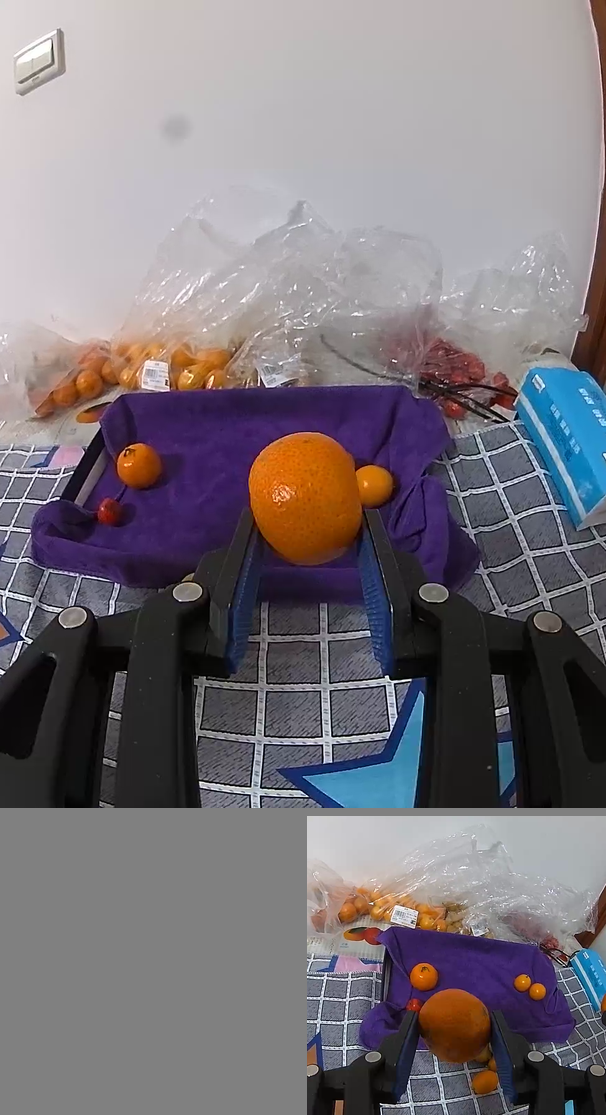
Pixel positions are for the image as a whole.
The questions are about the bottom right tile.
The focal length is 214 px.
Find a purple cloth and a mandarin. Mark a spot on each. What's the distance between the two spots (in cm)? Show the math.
Purple cloth: pixel (477, 954), depth ≈ 42.7 cm
Mandarin: pixel (424, 976), depth ≈ 31.5 cm
Offset across the image ≈ 10.0 cm
Depth offset = 42.7 - 31.5 = 11.2 cm
Total distance = √(offset across the image² + depth offset²) = √(10.0² + 11.2²) = 15.0 cm
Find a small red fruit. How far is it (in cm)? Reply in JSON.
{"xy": [413, 1004], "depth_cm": 29.1}
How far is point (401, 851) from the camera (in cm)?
41.1
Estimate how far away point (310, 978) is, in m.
0.287
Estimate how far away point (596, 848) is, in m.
0.462
